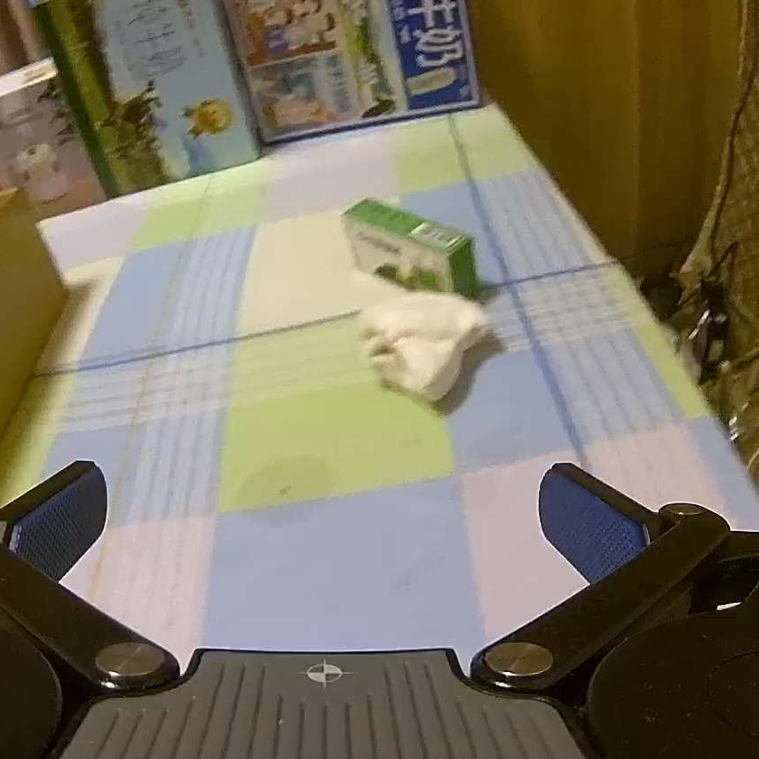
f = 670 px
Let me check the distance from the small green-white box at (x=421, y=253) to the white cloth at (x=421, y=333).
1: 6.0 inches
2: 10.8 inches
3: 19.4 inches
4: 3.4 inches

4

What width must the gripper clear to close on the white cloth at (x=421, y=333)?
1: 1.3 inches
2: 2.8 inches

2

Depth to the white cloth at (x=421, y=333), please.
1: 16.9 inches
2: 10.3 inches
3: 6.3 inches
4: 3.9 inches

1

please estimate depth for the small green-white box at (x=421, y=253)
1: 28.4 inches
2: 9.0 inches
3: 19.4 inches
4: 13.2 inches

3

